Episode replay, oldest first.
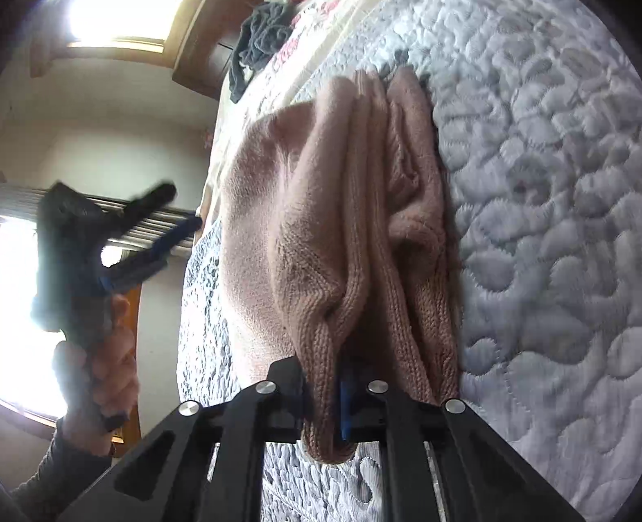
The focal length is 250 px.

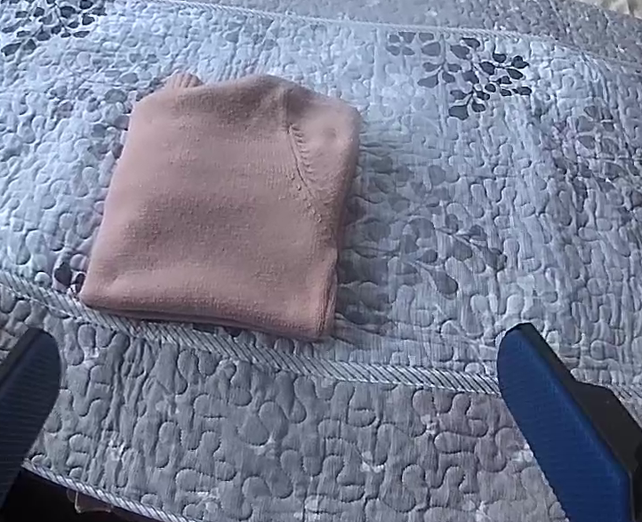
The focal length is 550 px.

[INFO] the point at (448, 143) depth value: 23.4 in
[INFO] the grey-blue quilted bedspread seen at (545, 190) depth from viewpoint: 21.8 in
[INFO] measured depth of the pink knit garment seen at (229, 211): 18.8 in
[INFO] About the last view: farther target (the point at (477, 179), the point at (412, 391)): the point at (477, 179)
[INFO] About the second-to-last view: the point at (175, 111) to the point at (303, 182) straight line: 93.0 in
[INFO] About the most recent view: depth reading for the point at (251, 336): 18.7 in
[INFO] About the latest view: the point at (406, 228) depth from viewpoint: 20.9 in
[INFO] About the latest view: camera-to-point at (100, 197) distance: 20.6 in
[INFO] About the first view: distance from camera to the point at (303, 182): 4.9 in
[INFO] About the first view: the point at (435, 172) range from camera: 4.7 in
